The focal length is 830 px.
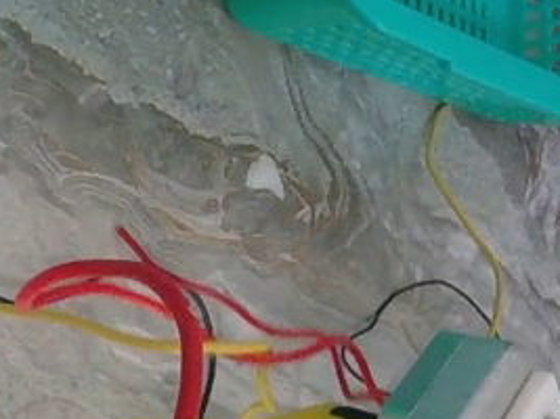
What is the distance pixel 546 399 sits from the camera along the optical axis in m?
0.219

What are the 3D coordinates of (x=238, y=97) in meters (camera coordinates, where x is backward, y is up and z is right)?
(-0.364, 0.050, -0.019)

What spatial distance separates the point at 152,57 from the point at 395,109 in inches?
5.68

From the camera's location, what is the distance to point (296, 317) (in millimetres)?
372

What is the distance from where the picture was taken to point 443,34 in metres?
0.290

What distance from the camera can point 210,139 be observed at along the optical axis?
1.154ft

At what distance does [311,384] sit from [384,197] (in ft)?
0.330

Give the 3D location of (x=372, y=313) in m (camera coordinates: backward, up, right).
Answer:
(-0.403, -0.049, 0.042)

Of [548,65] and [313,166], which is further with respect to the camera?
[548,65]

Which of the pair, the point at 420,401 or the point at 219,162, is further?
the point at 219,162

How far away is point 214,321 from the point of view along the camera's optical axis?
0.344m

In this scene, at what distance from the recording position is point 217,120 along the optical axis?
355 mm

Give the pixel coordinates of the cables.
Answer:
(15, 313)

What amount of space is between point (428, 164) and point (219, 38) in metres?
0.139

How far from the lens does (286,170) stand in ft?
1.238

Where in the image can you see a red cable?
(97, 271)

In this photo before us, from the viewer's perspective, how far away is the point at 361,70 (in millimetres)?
403

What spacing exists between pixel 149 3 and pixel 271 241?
0.116 metres

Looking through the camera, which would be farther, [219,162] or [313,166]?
[313,166]
